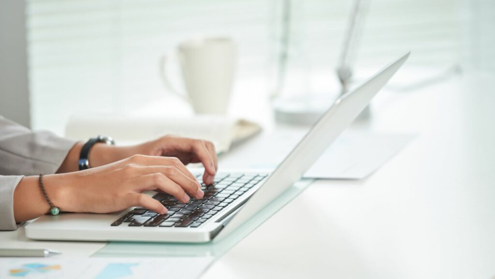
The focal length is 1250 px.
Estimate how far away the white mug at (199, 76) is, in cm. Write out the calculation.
Edges: (198, 39), (198, 114)
Actual size ≈ 14.5 cm
Size in pixels = 114 - 39 = 75 px
Distance from the camera = focal length * actual size / size in pixels = 1250 * 14.5 / 75 = 241.7 cm
